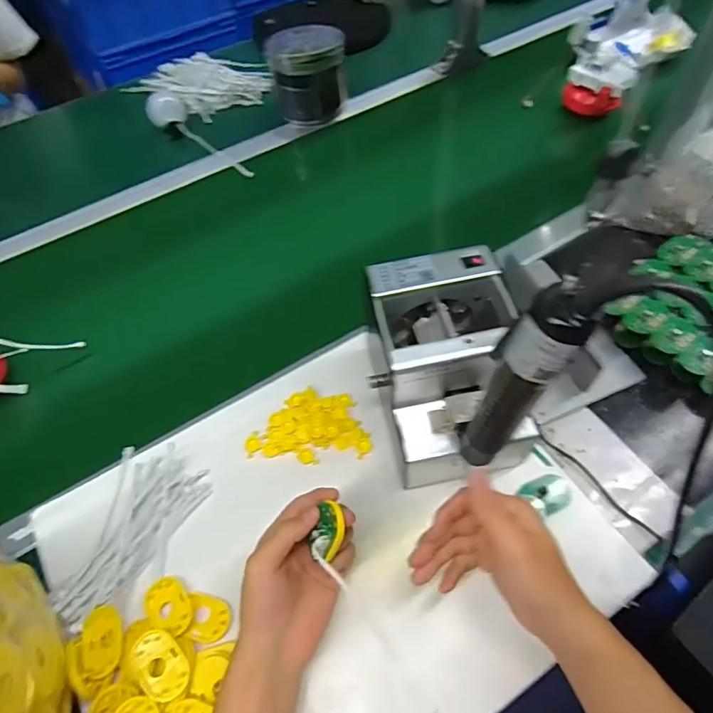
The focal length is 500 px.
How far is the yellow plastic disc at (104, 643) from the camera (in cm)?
43.5
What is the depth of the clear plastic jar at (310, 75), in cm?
87.6
